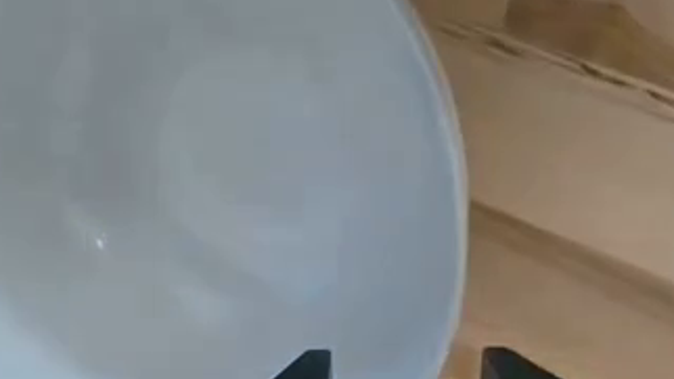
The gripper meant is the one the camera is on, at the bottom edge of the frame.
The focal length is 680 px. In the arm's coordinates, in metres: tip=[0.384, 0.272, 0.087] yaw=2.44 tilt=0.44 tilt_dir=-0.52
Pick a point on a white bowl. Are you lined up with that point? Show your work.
White bowl: pixel (149, 112)
Spot straight below the gripper: (527, 205)
Offset right in the picture ≈ -0.104 m
Offset up in the picture ≈ 0.019 m
Picture right, in the arm's axes = (cos(yaw), sin(yaw)) = (cos(2.44), sin(2.44)) = (-0.764, 0.645)
Picture up, in the arm's axes = (-sin(yaw), cos(yaw)) = (-0.645, -0.764)
Move = offset right · picture right + offset up · picture up = -0.104 · (-0.764, 0.645) + 0.019 · (-0.645, -0.764) = (0.067, -0.082) m
Goal = tip + move = (0.384, 0.272) + (0.067, -0.082) = (0.451, 0.190) m
Length of the move = √(0.067² + (-0.082)²) = 0.106 m
Lined up (within 0.02 m)? 0.106 ≥ 0.02, so no
